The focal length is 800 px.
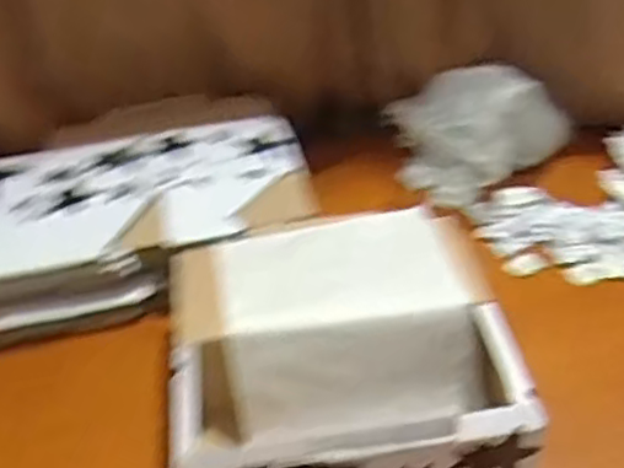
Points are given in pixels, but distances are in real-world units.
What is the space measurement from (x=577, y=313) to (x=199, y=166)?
45.2cm

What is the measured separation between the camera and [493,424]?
60.3 cm

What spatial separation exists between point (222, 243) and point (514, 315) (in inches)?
12.11

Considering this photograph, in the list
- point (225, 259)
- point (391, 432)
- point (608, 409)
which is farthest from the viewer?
point (225, 259)

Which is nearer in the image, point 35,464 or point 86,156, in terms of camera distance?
point 35,464

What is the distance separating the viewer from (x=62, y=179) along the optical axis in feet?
3.09

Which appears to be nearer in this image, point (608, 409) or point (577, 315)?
point (608, 409)

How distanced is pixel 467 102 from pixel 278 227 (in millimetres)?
307

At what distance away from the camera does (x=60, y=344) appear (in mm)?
848

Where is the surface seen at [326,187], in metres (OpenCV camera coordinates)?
(0.019, -0.063, 1.123)

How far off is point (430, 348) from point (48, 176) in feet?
1.75

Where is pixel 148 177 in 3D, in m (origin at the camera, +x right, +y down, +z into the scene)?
(-0.189, -0.064, 0.934)

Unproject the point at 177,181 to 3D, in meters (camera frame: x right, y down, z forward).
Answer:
(-0.154, -0.059, 0.925)

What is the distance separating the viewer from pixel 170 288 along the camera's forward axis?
2.800 feet

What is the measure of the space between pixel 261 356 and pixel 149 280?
207 millimetres

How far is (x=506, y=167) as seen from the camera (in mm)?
993

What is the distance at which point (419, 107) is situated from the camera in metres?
1.01

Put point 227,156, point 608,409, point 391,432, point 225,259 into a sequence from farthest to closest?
point 227,156
point 225,259
point 608,409
point 391,432

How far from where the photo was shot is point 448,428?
1.967 feet

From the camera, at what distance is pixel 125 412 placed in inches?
29.98

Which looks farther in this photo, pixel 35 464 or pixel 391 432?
pixel 35 464

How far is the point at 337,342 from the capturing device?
0.71 m

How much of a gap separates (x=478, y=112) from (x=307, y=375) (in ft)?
1.47
